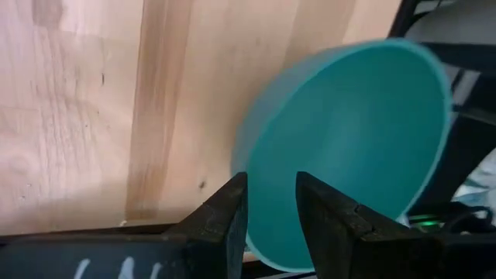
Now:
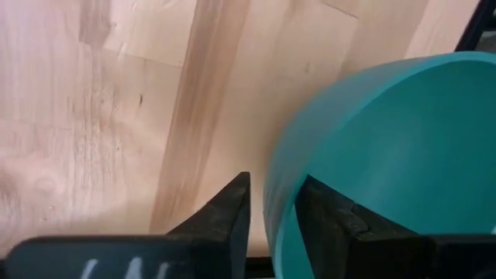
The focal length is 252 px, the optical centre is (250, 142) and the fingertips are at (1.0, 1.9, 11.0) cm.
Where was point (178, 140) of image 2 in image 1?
[144, 114]
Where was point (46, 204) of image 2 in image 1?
[23, 182]
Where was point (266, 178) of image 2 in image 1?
[233, 154]
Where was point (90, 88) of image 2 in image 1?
[51, 69]
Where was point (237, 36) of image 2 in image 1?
[188, 11]
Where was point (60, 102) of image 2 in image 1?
[23, 84]
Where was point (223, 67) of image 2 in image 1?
[179, 42]
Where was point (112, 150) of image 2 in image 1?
[81, 128]
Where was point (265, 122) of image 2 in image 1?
[226, 95]
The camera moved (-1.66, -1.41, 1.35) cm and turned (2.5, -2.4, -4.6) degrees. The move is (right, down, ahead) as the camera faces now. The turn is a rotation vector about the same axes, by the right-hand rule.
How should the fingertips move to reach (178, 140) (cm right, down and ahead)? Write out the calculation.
Match in image 1: (144, 114)
Lens distortion: small
Corrected for the turn = (144, 114) rotated by (-2.5, 2.4, 4.6) degrees = (159, 118)
Disparity in y = 118 - 140 = -22 px
Pixels from centre = 118 - 142 = -24 px
Depth = (focal length × move down - pixels from centre × move ahead) / disparity = (252 × (-1.41) - (-24) × 1.35) / (-22) = (-355.32 - (-32.4)) / (-22) = -322.92 / (-22) = 14.7 cm
Right of the camera = (x - centre x) × depth / focal length = (178 - 250) × 14.7 / 252 = -4.2 cm
Down from the camera = (y - centre y) × depth / focal length = (140 - 142) × 14.7 / 252 = -0.1 cm
From the fingertips = (right, down, depth) - fingertips = (-4.2, -0.1, 14.7) - (1.0, 1.9, 11.0) = (-5.2, -2.0, 3.7) cm
Between the fingers? no
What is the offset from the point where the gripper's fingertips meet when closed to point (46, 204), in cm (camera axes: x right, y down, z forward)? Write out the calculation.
Match in image 1: (23, 182)
Lens distortion: small
Corrected for the turn = (23, 182) rotated by (-2.5, 2.4, 4.6) degrees = (37, 174)
Disparity in y = 174 - 204 = -30 px
Pixels from centre = 174 - 142 = 32 px
Depth = (focal length × move down - pixels from centre × move ahead) / disparity = (252 × (-1.41) - 32 × 1.35) / (-30) = (-355.32 - 43.2) / (-30) = -398.52 / (-30) = 13.3 cm
Right of the camera = (x - centre x) × depth / focal length = (46 - 250) × 13.3 / 252 = -10.8 cm
Down from the camera = (y - centre y) × depth / focal length = (204 - 142) × 13.3 / 252 = 3.3 cm
From the fingertips = (right, down, depth) - fingertips = (-10.8, 3.3, 13.3) - (1.0, 1.9, 11.0) = (-11.8, 1.4, 2.3) cm
Between the fingers? no
